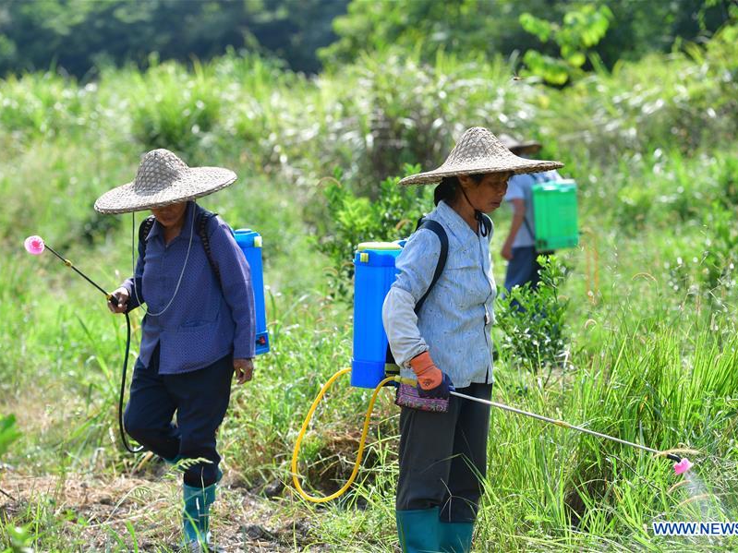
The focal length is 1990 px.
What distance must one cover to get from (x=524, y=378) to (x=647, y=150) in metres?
15.2

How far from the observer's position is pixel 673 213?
1857 centimetres

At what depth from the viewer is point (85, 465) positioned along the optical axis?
10.5m

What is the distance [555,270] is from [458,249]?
7.51ft

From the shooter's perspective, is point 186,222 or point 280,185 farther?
point 280,185

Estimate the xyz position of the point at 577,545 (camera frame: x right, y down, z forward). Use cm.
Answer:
(72, 93, 688)

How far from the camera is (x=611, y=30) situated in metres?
40.0

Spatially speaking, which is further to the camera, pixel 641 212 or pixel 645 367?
pixel 641 212

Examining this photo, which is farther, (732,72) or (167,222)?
(732,72)

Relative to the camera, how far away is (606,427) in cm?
785

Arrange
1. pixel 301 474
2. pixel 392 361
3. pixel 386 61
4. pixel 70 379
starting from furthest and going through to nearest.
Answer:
pixel 386 61, pixel 70 379, pixel 301 474, pixel 392 361

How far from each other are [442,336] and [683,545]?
1.15 m

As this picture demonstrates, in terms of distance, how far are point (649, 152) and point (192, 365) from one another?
15554 millimetres

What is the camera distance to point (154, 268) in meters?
8.01

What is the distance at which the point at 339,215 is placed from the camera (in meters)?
11.1

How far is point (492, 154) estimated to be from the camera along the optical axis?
7.08 meters

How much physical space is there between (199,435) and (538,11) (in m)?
31.7

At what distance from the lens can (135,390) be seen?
8257 mm

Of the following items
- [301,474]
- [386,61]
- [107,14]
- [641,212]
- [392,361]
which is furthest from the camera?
[107,14]

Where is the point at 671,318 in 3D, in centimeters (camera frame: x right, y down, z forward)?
(144, 20, 940)

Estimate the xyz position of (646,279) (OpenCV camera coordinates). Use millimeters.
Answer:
(1543, 15, 11044)

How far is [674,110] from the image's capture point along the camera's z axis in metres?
24.2

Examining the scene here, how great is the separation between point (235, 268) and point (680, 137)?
654 inches
